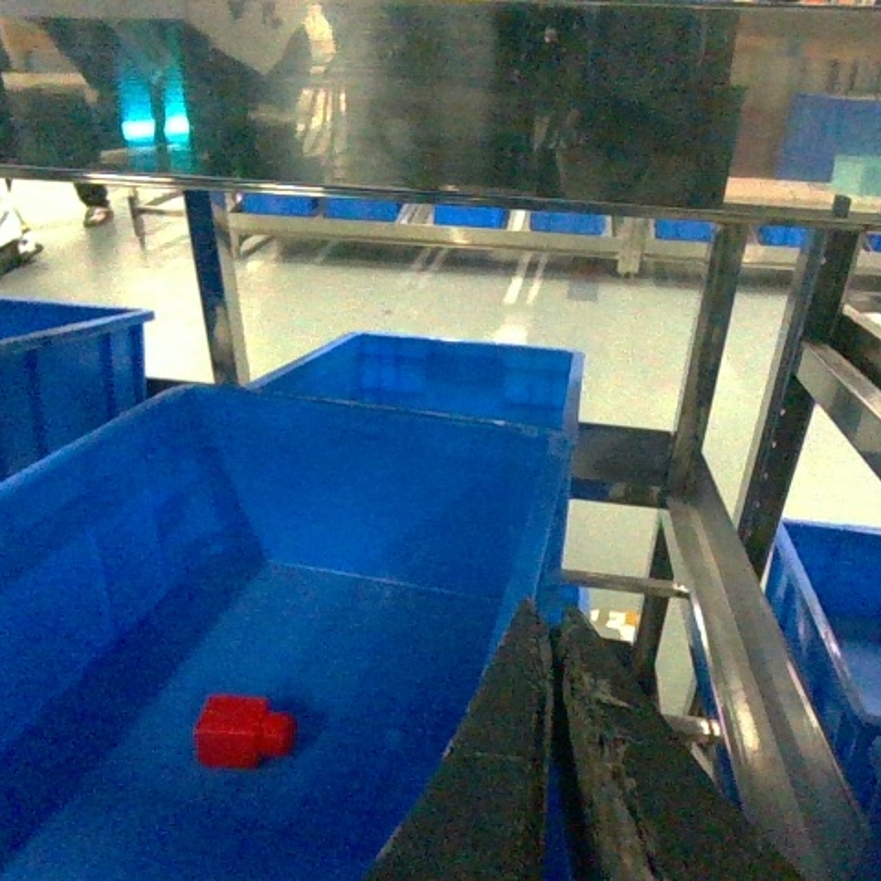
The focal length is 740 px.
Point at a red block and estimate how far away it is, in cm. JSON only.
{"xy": [241, 731], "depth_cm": 45.2}
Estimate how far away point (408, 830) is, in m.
0.063
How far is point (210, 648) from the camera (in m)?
0.561
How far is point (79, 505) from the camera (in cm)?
49.1
